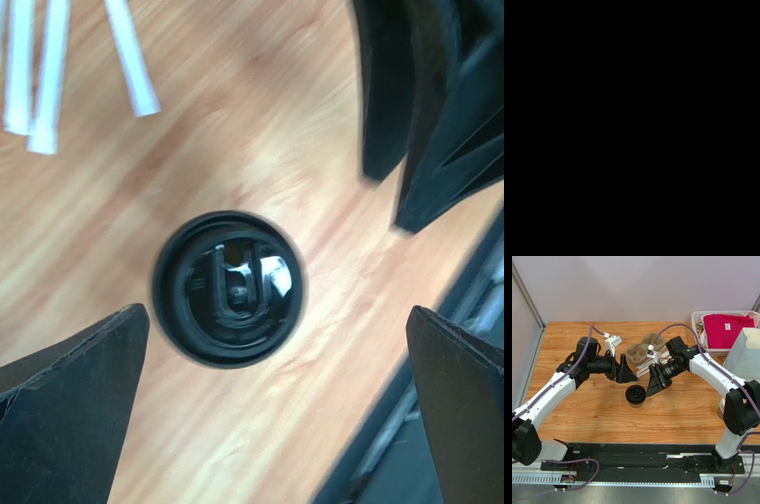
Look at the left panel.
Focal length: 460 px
How far should the jaws open to grab the lid at column 229, row 288?

0.082m

